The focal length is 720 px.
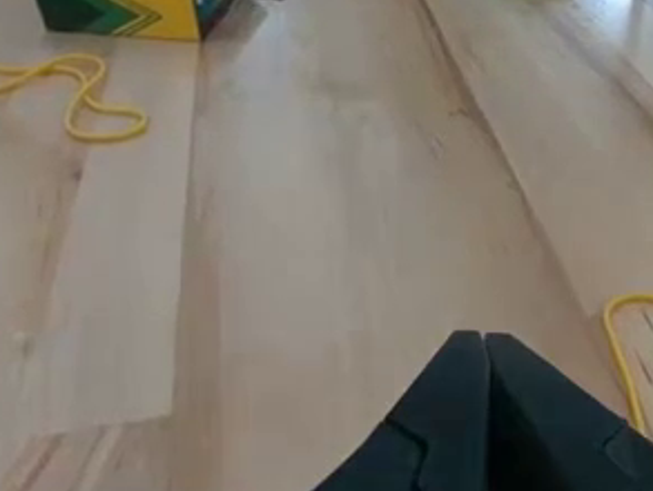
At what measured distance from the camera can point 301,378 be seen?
0.233 meters

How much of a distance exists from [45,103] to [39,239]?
0.110 metres

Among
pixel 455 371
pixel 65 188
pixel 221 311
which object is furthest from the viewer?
pixel 65 188

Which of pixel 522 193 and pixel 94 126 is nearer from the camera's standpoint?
pixel 522 193

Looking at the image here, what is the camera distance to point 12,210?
0.313m

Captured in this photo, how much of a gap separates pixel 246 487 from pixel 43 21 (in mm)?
354

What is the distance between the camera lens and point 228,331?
252 millimetres

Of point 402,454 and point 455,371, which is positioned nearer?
point 402,454

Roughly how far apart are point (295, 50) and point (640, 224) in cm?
21.9

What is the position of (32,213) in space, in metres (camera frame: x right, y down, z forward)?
(-0.118, -0.013, 0.311)

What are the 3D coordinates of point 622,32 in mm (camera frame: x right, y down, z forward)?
(174, -125, 401)

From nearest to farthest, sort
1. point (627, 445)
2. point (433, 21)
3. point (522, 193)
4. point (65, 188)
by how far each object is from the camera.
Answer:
1. point (627, 445)
2. point (522, 193)
3. point (65, 188)
4. point (433, 21)

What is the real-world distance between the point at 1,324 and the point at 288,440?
0.115m

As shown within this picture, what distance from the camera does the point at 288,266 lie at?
274 millimetres

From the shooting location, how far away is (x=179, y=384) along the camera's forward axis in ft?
0.775

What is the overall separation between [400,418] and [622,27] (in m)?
0.398

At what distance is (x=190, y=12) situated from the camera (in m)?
0.412

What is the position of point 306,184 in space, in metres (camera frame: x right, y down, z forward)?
(-0.007, -0.026, 0.312)

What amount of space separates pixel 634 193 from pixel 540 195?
0.040 m

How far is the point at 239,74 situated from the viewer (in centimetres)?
38.9

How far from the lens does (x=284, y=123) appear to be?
350mm

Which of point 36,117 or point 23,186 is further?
point 36,117

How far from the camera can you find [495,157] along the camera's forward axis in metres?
0.316
